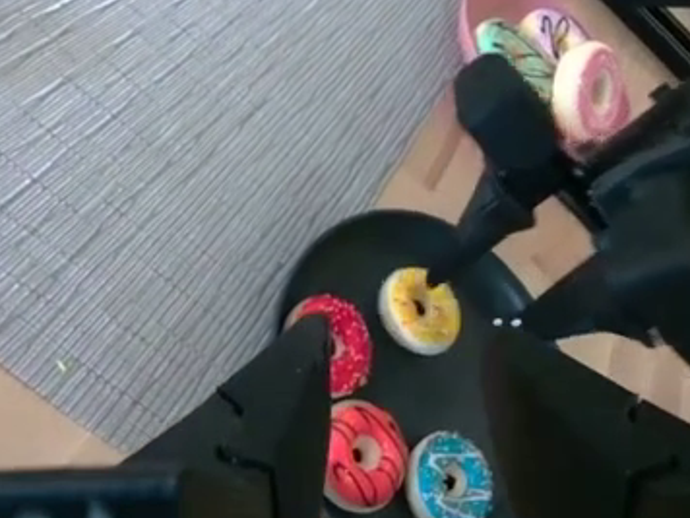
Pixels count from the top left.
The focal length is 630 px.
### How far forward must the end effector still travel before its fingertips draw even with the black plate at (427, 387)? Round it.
Around 20 cm forward.

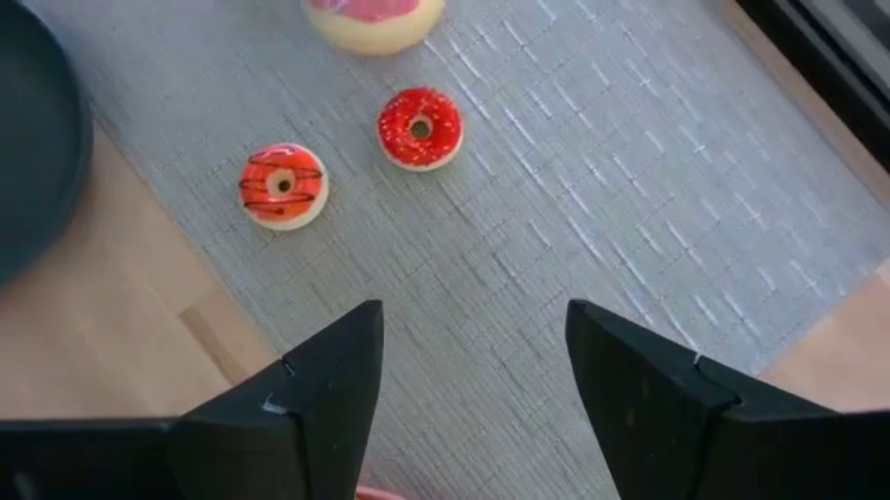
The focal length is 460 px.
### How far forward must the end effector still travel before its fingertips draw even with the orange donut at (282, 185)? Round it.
Around 17 cm forward.

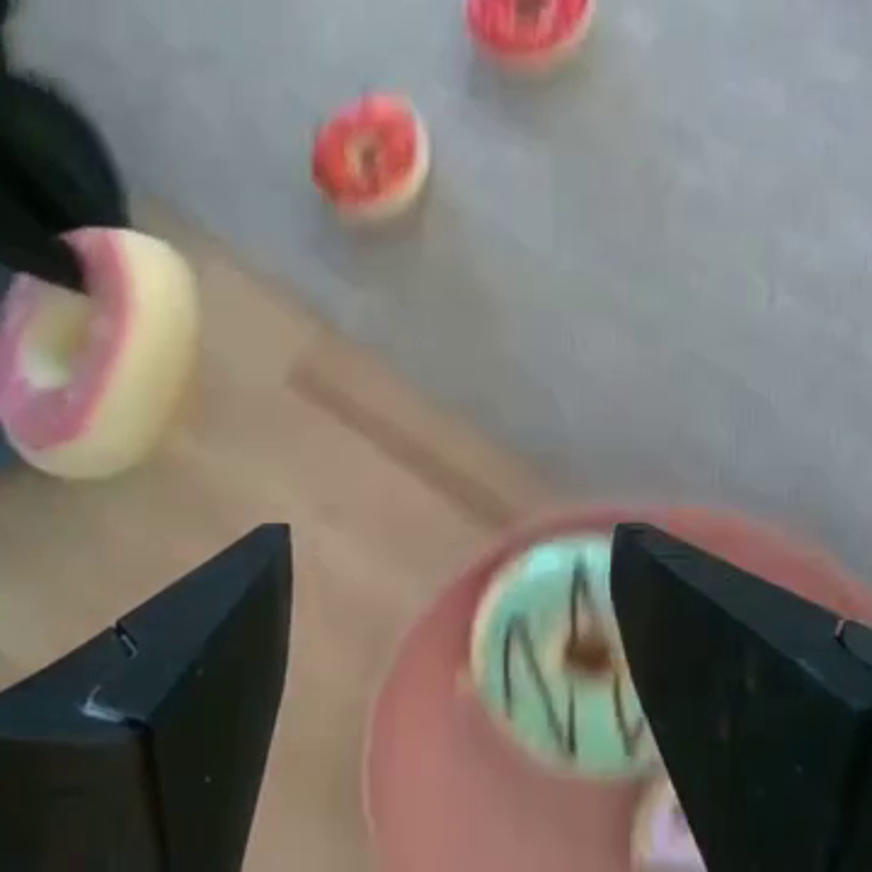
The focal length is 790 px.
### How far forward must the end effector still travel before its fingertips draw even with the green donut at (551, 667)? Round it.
Around 12 cm forward.

